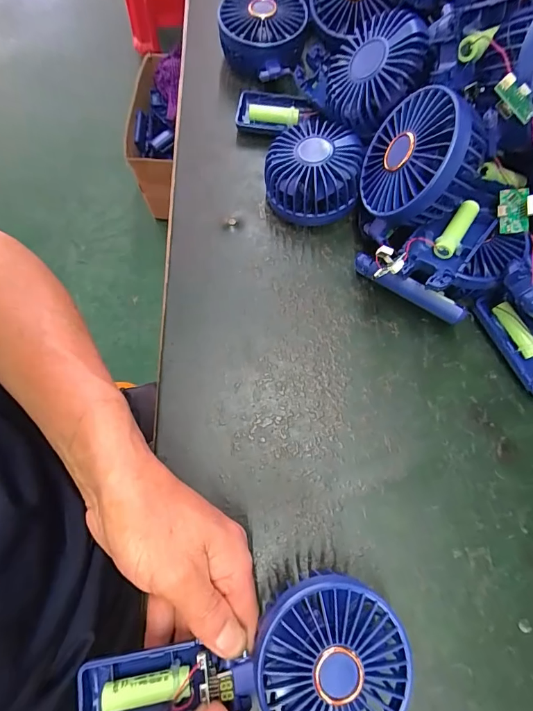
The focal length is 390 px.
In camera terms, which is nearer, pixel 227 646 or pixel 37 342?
pixel 227 646

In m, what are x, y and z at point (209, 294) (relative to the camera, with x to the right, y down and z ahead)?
(-0.049, -0.052, 0.339)

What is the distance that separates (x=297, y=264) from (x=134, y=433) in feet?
0.656

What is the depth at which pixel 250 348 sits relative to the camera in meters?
0.324

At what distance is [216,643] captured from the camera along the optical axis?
219 millimetres

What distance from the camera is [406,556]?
279 millimetres

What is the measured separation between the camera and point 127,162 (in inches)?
38.47

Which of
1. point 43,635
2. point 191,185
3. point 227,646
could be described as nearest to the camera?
point 227,646

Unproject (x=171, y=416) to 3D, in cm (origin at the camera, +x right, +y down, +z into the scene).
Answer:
(-7.3, 4.8, 30.4)

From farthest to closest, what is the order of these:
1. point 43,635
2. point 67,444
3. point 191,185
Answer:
point 191,185
point 43,635
point 67,444

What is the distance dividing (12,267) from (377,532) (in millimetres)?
331

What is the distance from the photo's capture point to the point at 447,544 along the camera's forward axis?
11.08 inches

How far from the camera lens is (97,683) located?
22.8cm

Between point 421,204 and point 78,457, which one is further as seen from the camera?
point 421,204

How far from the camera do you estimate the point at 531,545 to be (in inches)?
11.09

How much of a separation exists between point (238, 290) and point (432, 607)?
0.909ft

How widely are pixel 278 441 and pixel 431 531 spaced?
0.127m

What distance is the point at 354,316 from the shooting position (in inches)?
13.10

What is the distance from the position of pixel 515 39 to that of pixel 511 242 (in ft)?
0.435

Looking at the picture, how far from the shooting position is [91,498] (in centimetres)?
24.0

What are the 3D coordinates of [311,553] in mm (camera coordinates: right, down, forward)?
(32, 141, 280)

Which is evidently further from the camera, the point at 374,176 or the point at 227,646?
the point at 374,176

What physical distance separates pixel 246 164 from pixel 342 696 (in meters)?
0.415
